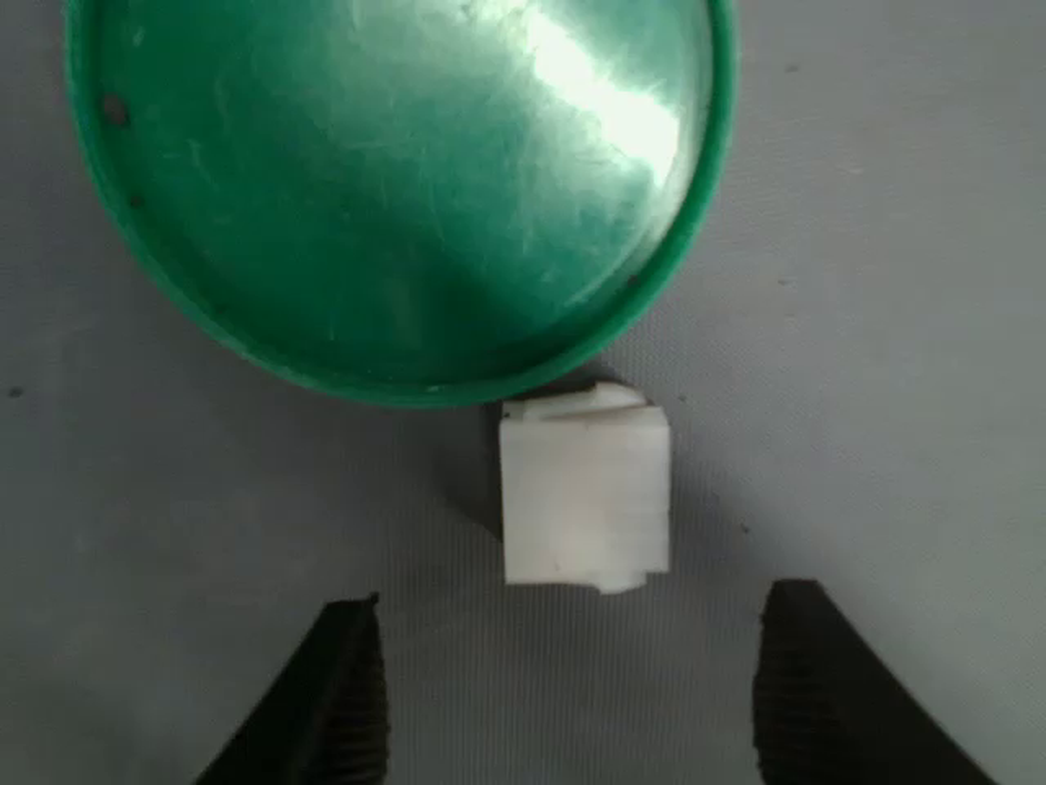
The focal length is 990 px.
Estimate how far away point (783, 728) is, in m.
0.156
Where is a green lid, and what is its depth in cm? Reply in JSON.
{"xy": [393, 180], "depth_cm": 14.1}
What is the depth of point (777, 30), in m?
0.139
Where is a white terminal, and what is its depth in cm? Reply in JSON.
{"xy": [585, 497], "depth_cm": 14.5}
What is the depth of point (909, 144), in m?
0.143
